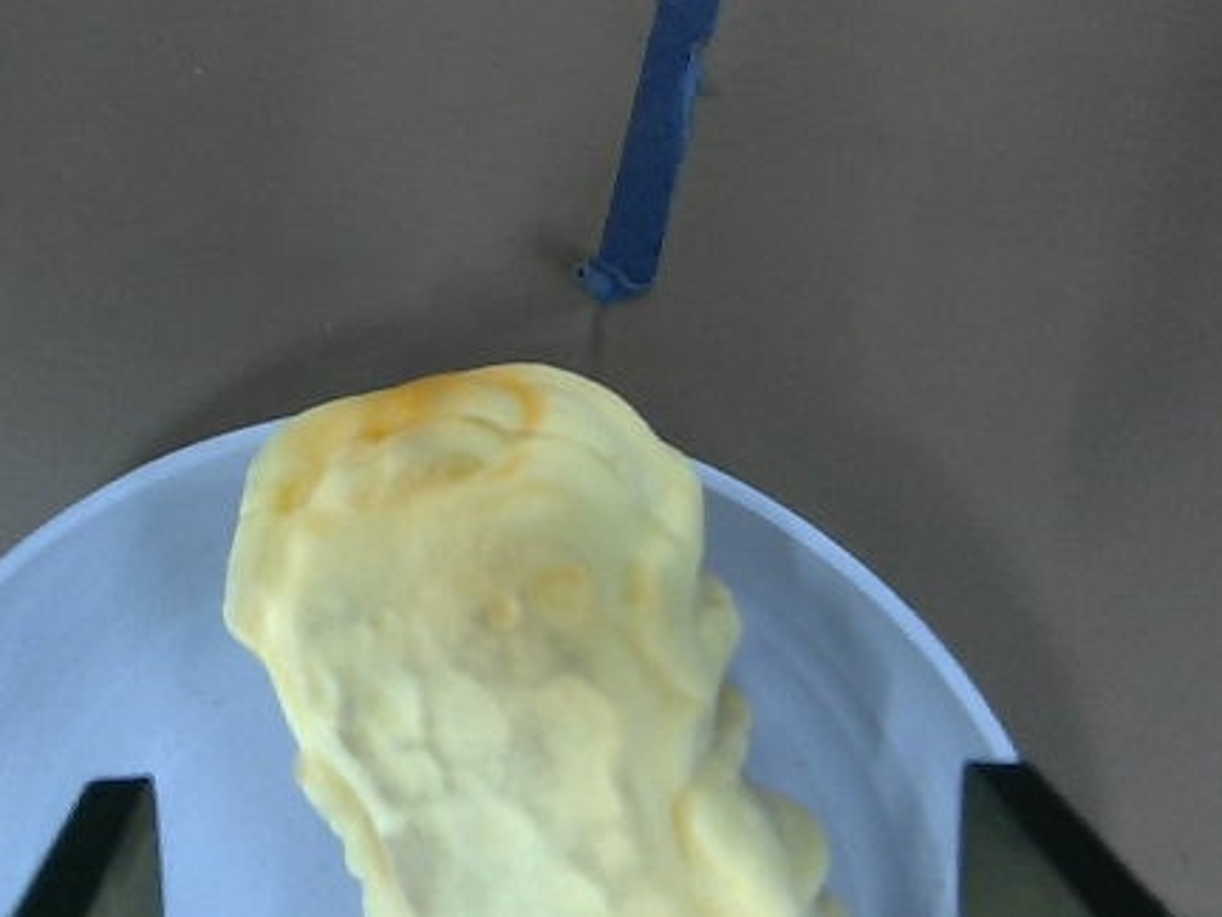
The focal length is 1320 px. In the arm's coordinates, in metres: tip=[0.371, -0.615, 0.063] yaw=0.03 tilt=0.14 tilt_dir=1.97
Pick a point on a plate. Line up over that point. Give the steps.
Plate: at (86, 663)
Spot straight below the gripper: (549, 786)
Gap right in the picture ≈ -0.075 m
Gap up in the picture ≈ 0.004 m
Picture right, in the arm's axes = (cos(yaw), sin(yaw)) = (cos(0.03), sin(0.03)) = (1.000, 0.030)
Picture up, in the arm's axes = (-sin(yaw), cos(yaw)) = (-0.030, 1.000)
Move = gap right × picture right + gap up × picture up = -0.075 × (1.000, 0.030) + 0.004 × (-0.030, 1.000) = (-0.075, 0.002) m
Goal = tip + move = (0.371, -0.615) + (-0.075, 0.002) = (0.296, -0.613) m
Distance to move = √((-0.075)² + 0.002²) = 0.075 m
Already lined up (within 0.02 m)? 0.075 ≥ 0.02, so no
